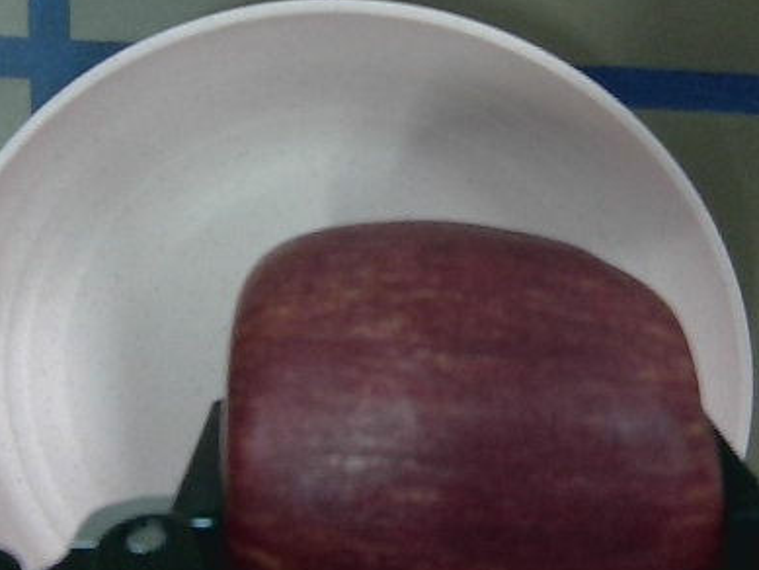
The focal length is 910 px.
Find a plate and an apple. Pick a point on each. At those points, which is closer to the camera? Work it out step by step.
Plate: pixel (250, 127), depth: about 21.9 cm
Apple: pixel (473, 479), depth: about 11.3 cm
Comparison: 11.3 < 21.9
Answer: apple
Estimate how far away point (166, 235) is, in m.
0.228
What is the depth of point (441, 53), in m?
0.202
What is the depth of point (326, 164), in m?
0.225
